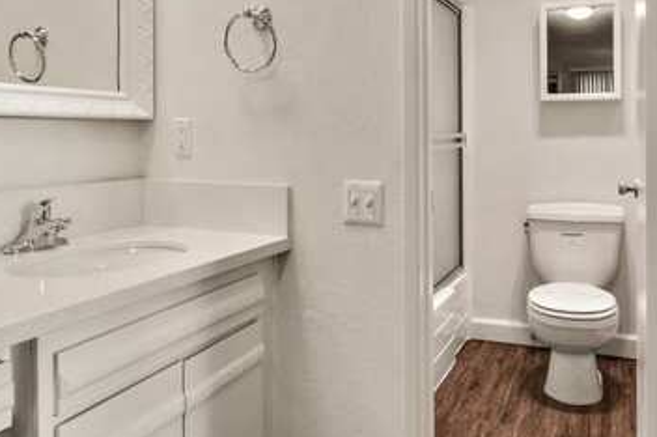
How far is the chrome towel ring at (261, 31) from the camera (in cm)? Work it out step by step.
Edge pixels: (249, 6), (249, 74)
True span ~ 19.6 cm
Span in the image = 74 - 6 = 68 px
Focal length ~ 560 px
Depth = focal length * true span / span in the image = 560 * 19.6 / 68 = 161.4 cm
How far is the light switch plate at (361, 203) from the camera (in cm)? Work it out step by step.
Edge pixels: (364, 179), (364, 226)
True span ~ 12.7 cm
Span in the image = 226 - 179 = 47 px
Depth = focal length * true span / span in the image = 560 * 12.7 / 47 = 151.3 cm
